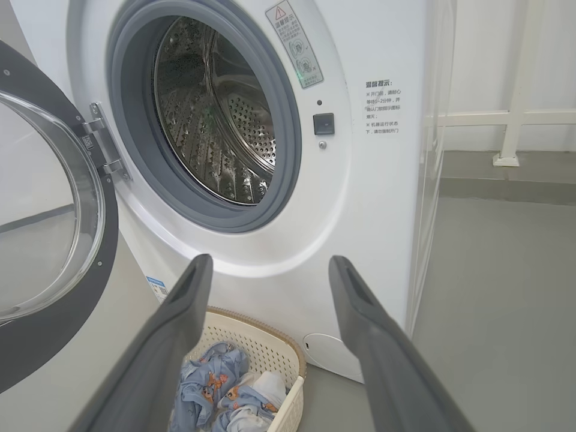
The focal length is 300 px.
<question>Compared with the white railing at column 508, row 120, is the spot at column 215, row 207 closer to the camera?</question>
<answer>Yes.</answer>
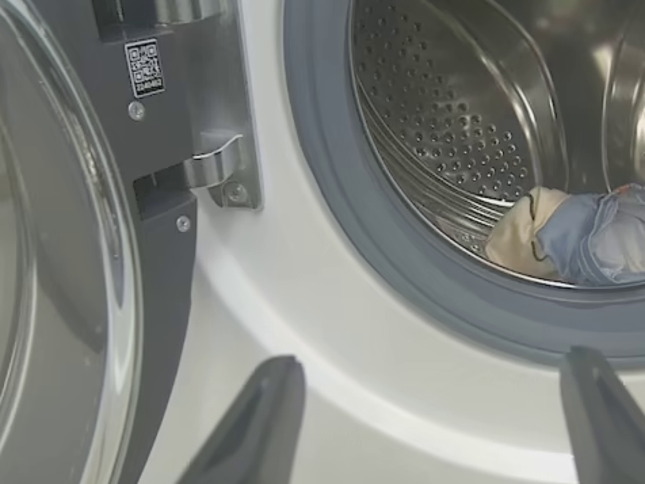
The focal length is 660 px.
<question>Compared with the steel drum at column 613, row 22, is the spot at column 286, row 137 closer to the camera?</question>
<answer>Yes.</answer>
